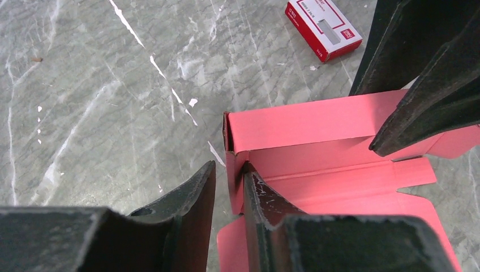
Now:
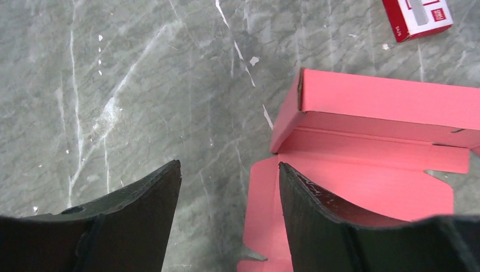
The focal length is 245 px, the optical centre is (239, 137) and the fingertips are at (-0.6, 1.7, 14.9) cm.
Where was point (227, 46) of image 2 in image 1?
[165, 94]
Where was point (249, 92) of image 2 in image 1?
[192, 131]
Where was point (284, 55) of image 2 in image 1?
[221, 92]
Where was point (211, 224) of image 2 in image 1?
out of view
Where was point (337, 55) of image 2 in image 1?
[270, 83]
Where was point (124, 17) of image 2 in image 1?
[63, 86]
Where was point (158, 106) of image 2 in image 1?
[101, 163]
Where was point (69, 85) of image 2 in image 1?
[5, 160]
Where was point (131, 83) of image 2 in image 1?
[72, 145]
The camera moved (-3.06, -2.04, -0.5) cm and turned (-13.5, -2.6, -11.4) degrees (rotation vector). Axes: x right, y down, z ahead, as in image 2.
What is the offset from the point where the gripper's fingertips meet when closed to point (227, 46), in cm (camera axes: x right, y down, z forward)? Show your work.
Match in image 1: (165, 94)
Lens distortion: small
With the camera's turn undone = (165, 94) rotated by (13.5, 2.6, 11.4) degrees = (188, 18)
Disparity in x = 188 - 227 = -39 px
Pixels from centre = 188 - 239 = -51 px
Depth = (focal length · move right - pixels from centre · move ahead) / disparity = (245 · (-3.06) - (-51) · (-0.5)) / (-39) = (-749.7 - 25.5) / (-39) = -775.2 / (-39) = 19.9 cm
Right of the camera = (x - centre x) · depth / focal length = (227 - 239) · 19.9 / 245 = -1.0 cm
Down from the camera = (y - centre y) · depth / focal length = (46 - 137) · 19.9 / 245 = -7.4 cm
Offset = (right, down, depth) - fingertips = (-1.0, -7.4, 19.9) - (-0.6, 1.7, 14.9) = (-0.4, -9.1, 5.0) cm
Is that point where the fingertips would close? no
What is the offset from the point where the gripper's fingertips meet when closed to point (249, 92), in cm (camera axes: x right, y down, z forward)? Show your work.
Match in image 1: (192, 131)
Lens distortion: small
With the camera's turn undone = (192, 131) rotated by (13.5, 2.6, 11.4) degrees = (210, 64)
Disparity in x = 210 - 249 = -39 px
Pixels from centre = 210 - 239 = -29 px
Depth = (focal length · move right - pixels from centre · move ahead) / disparity = (245 · (-3.06) - (-29) · (-0.5)) / (-39) = (-749.7 - 14.5) / (-39) = -764.2 / (-39) = 19.6 cm
Right of the camera = (x - centre x) · depth / focal length = (249 - 239) · 19.6 / 245 = 0.8 cm
Down from the camera = (y - centre y) · depth / focal length = (92 - 137) · 19.6 / 245 = -3.6 cm
Offset = (right, down, depth) - fingertips = (0.8, -3.6, 19.6) - (-0.6, 1.7, 14.9) = (1.4, -5.3, 4.7) cm
Is that point where the fingertips would close? no
